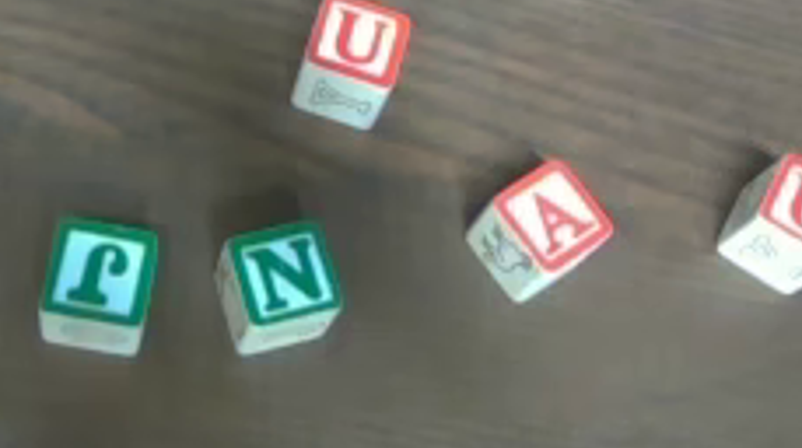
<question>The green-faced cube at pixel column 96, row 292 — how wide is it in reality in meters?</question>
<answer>Something like 0.030 metres.</answer>
